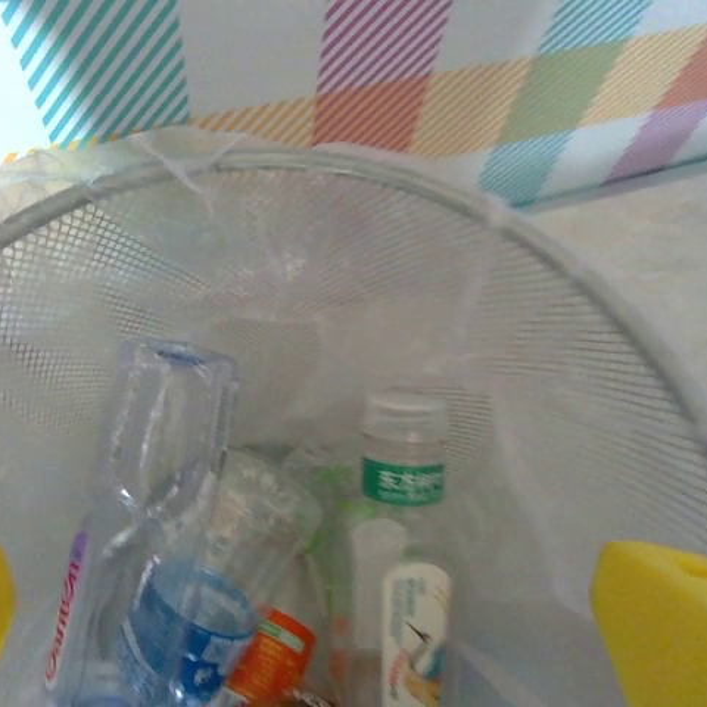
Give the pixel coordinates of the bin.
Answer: (570, 295)
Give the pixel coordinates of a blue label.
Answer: (165, 589)
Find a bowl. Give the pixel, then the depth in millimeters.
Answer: not in view
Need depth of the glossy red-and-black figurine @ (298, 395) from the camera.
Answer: glossy red-and-black figurine not found
